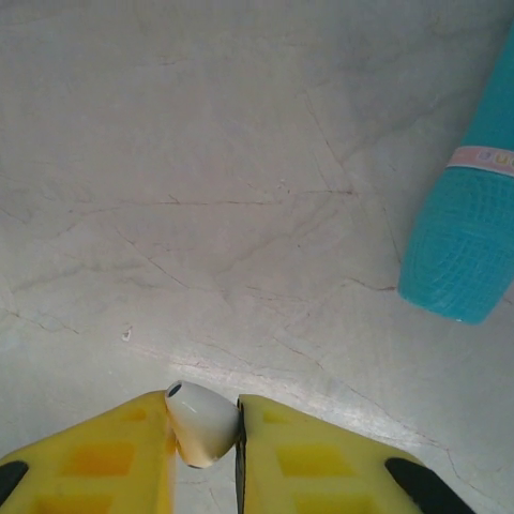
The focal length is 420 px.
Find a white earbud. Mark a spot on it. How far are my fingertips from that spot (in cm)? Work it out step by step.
Where the fingertips would meet: pixel (205, 417), depth ~ 9.3 cm
White earbud: pixel (205, 418), depth ~ 7.8 cm
Ahead = object depth - fingertip depth = 7.8 - 9.3 = -1.5 cm
Right of the fingertips ~ 0.0 cm
Down from the fingertips ~ -0.5 cm
Distance = sqrt(ahead**2 + right**2 + down**2) = sqrt((-1.5)**2 + 0.0**2 + (-0.5)**2) = 1.6 cm
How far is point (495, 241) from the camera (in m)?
0.163
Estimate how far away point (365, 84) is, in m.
0.209
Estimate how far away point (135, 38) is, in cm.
24.7
